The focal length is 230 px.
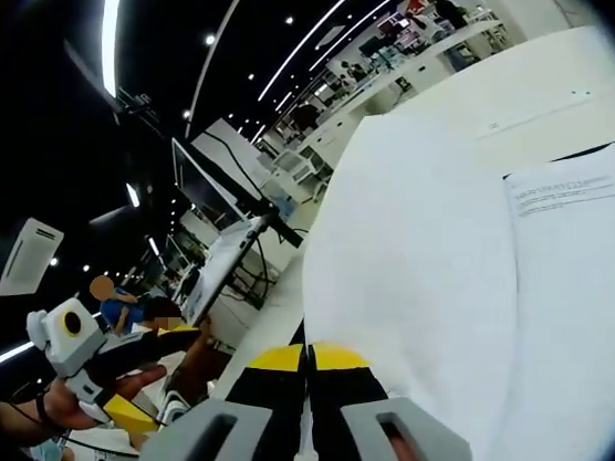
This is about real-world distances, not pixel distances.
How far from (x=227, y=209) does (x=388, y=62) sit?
5566mm

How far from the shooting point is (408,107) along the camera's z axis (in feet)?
2.40

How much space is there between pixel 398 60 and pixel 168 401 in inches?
160.06

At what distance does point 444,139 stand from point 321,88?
18.660 feet

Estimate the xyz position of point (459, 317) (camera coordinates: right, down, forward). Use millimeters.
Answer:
(129, 71, 157)

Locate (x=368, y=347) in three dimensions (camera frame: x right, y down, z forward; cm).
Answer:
(6.4, 11.9, 21.2)

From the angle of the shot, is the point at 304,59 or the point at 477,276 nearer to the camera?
the point at 477,276

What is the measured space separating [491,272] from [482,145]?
0.797 feet

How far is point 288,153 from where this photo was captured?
308.2 cm

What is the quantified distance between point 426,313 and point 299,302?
24.3cm

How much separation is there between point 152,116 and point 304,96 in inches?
215.31

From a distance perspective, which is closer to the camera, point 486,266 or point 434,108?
point 486,266

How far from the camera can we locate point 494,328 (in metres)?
0.12

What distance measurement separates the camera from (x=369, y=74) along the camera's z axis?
4.34 m

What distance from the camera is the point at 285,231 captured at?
0.64 metres

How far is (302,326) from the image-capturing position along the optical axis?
33.3 cm

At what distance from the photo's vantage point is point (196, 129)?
165.18 inches

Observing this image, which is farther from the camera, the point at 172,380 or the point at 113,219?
the point at 113,219

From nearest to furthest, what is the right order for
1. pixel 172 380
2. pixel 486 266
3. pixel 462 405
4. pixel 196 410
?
1. pixel 196 410
2. pixel 462 405
3. pixel 486 266
4. pixel 172 380

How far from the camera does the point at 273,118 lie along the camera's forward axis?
528.0cm

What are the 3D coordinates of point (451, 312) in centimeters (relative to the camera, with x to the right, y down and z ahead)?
(12.7, 6.9, 16.8)

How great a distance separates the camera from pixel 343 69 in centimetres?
462.1

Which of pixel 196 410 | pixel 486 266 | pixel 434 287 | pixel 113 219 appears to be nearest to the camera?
pixel 196 410
